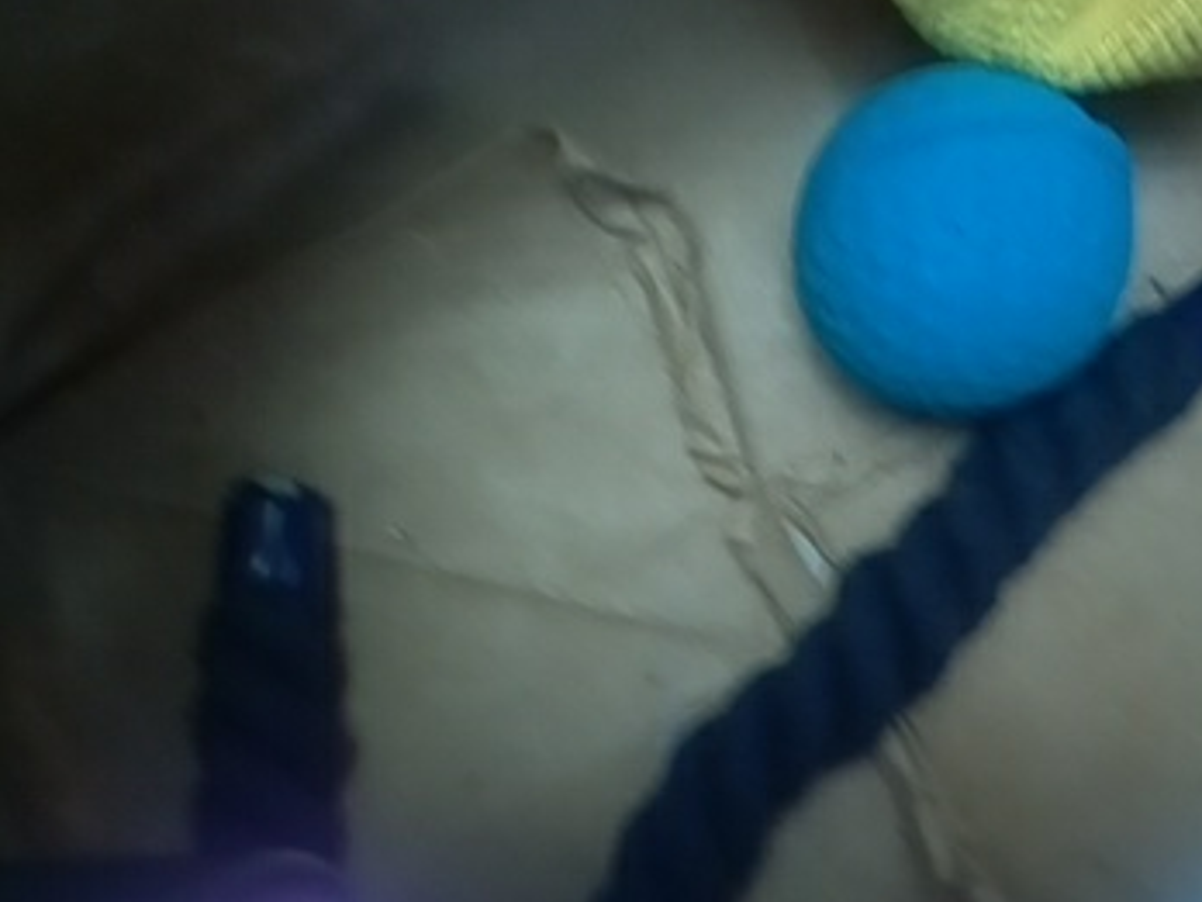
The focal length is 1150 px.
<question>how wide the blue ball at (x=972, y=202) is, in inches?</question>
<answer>1.6 in</answer>
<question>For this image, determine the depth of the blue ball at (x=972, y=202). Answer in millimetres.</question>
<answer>130 mm</answer>
